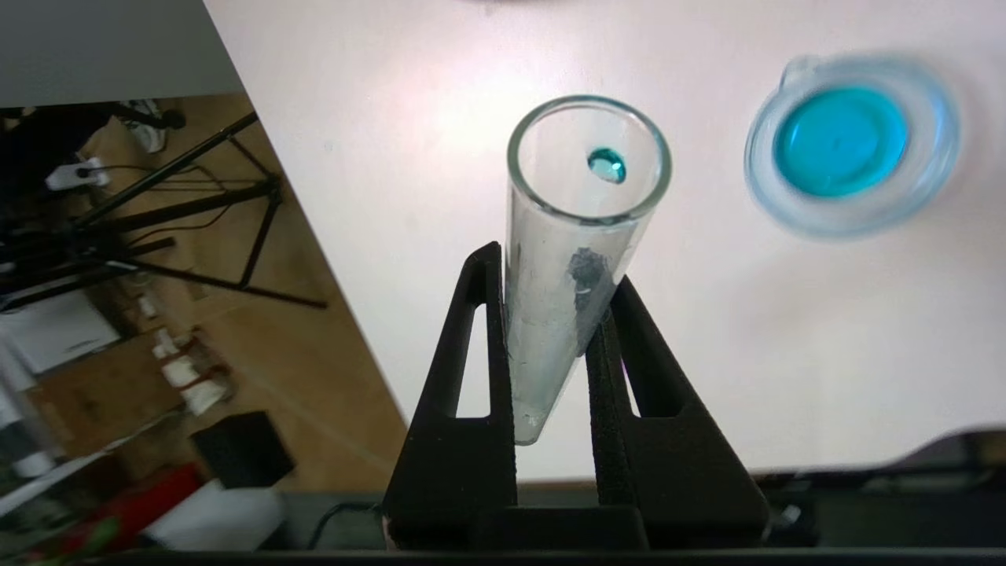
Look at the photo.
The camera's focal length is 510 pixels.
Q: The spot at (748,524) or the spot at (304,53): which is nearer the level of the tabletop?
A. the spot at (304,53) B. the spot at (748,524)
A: A
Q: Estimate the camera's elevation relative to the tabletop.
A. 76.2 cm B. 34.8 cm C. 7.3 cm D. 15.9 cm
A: B
